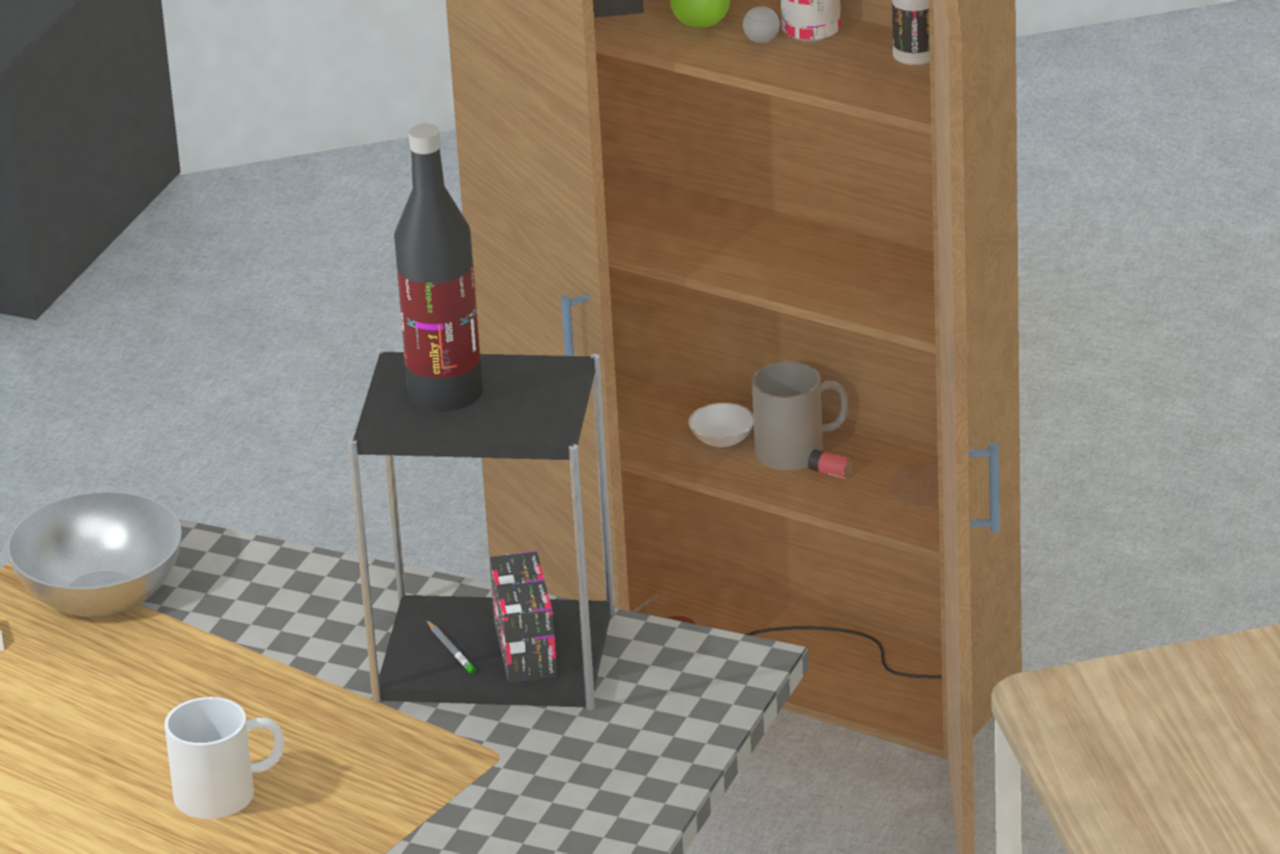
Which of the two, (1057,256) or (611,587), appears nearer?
(611,587)

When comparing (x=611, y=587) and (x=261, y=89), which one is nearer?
(x=611, y=587)

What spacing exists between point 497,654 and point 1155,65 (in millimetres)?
2776

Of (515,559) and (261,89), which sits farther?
(261,89)

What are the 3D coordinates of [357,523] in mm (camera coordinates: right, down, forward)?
(-284, 97, 5079)

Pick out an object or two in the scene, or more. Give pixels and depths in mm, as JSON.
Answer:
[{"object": "pencil", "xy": [452, 648], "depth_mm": 5235}, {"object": "bowl", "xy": [95, 551], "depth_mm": 5433}]

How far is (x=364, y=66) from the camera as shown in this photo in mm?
7570

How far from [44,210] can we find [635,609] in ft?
3.971

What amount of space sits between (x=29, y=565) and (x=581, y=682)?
0.634 meters

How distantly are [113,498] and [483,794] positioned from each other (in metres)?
0.624

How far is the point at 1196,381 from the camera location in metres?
6.966

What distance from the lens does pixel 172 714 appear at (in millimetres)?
5045

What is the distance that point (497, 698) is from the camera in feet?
17.000

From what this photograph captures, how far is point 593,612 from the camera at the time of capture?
5.289 metres

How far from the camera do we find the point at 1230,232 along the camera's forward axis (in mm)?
7298

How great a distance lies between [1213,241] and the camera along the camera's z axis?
7.279 metres

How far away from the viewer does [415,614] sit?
5302mm

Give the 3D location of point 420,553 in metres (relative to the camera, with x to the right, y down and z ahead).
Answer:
(-0.291, 0.168, 6.702)
